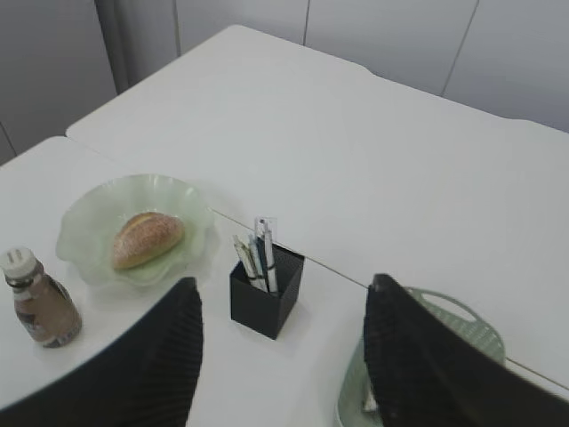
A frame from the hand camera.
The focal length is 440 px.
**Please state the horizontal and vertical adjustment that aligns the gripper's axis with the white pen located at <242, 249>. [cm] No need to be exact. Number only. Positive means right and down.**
-4, 21

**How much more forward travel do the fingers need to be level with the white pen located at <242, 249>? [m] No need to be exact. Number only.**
0.37

